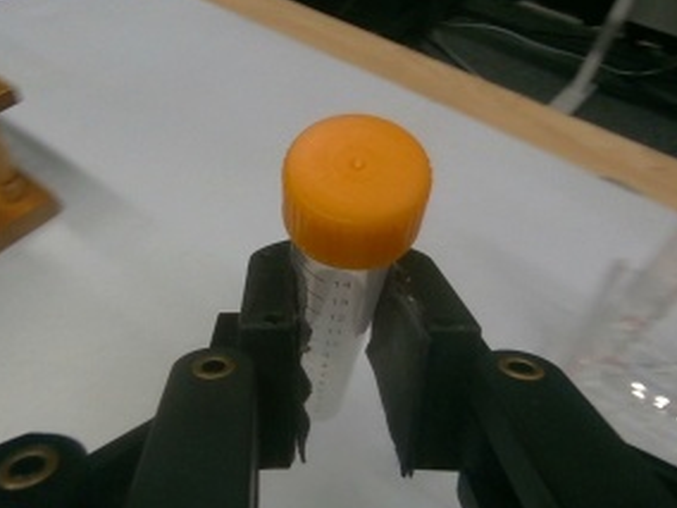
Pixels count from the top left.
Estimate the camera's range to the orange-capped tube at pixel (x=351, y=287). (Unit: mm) Roughly 81 millimeters from the viewpoint.
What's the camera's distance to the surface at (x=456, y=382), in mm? It's about 78 millimeters away.
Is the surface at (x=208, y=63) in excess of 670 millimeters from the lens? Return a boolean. False
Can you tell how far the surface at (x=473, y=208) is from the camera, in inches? I'd say 13.7 inches.
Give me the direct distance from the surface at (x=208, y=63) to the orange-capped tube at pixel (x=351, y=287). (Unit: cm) Estimated: 40.0 centimeters.
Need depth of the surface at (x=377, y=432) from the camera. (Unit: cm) That's 24.0 centimeters.
